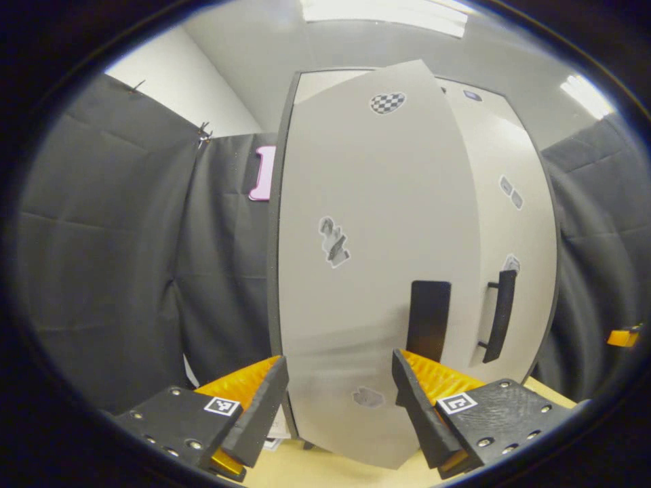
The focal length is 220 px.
Would you say the point at (305, 237) or the point at (224, 338) is farther from the camera?
Answer: The point at (224, 338)
The point at (277, 295) and the point at (211, 114): how much farther off is the second one?
Answer: 100.4 cm
Roughly how far is the point at (249, 314) from the point at (277, 295) in the actual scene?
Answer: 61.8 cm
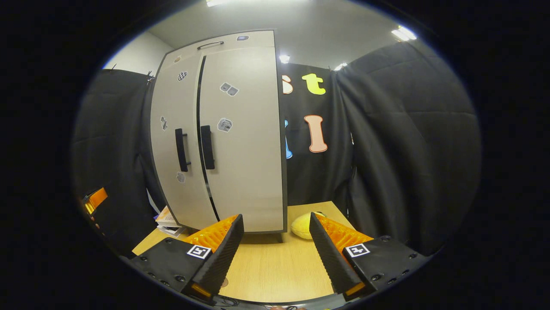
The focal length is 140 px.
Would you say the point at (366, 239) or the point at (288, 95) is farther from the camera?
Answer: The point at (288, 95)
Roughly how far is the point at (272, 61) from the point at (329, 190) in the actual scene?
Answer: 102.8 cm
